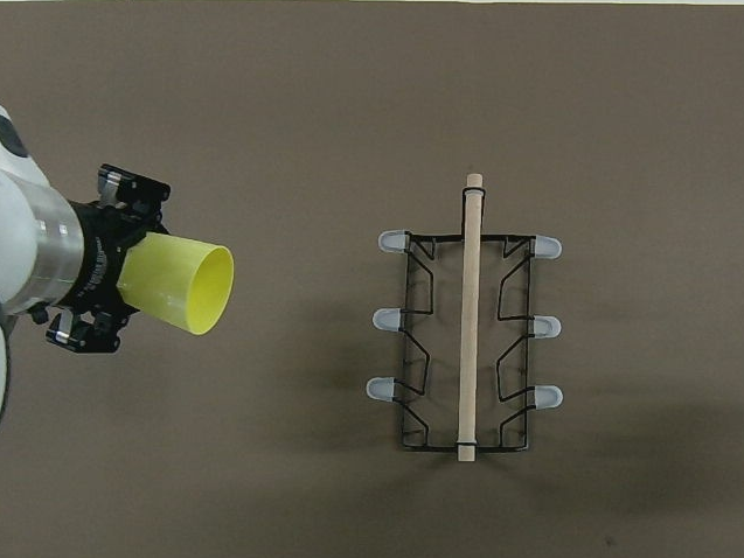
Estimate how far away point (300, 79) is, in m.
0.890
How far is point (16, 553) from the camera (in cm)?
82.7
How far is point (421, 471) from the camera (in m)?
0.841
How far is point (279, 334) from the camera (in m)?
0.856
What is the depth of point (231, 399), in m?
0.849
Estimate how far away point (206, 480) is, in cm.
84.3
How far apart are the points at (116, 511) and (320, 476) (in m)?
0.215
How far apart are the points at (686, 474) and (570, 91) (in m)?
0.436
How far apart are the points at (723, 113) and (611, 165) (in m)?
0.139
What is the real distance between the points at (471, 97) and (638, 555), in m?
0.527
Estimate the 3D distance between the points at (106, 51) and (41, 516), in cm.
51.0
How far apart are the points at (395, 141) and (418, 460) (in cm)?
35.0
